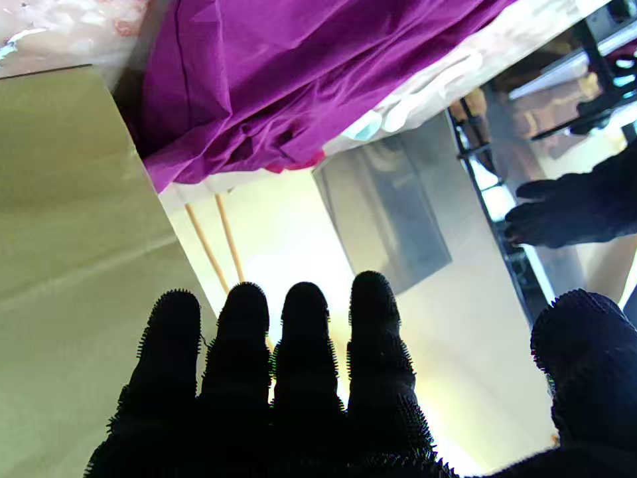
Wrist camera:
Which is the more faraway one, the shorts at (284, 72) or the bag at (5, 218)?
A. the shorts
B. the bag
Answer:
A.
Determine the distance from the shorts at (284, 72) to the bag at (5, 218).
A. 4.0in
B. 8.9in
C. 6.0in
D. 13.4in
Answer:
B.
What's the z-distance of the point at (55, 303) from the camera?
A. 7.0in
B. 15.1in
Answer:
A.
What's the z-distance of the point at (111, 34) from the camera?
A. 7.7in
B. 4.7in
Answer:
A.
